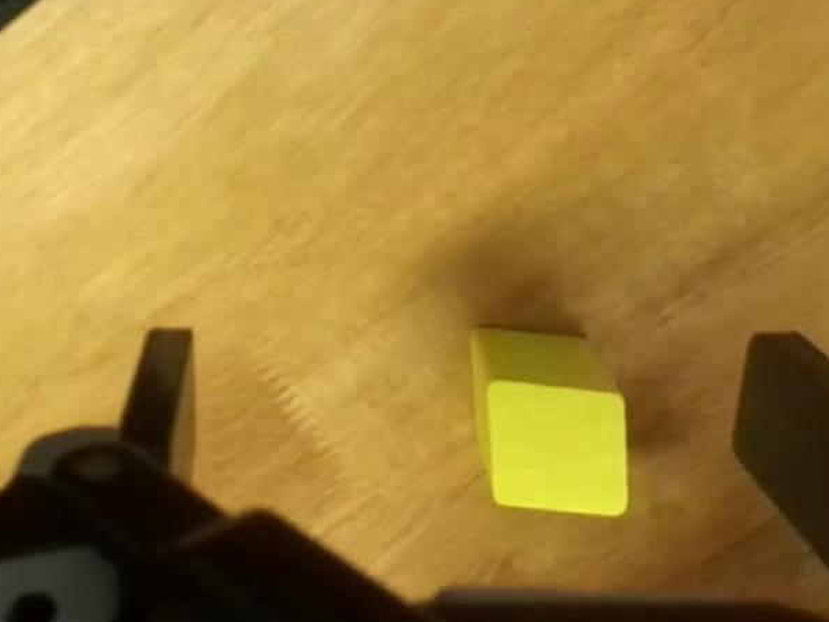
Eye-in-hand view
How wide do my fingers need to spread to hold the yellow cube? 30mm
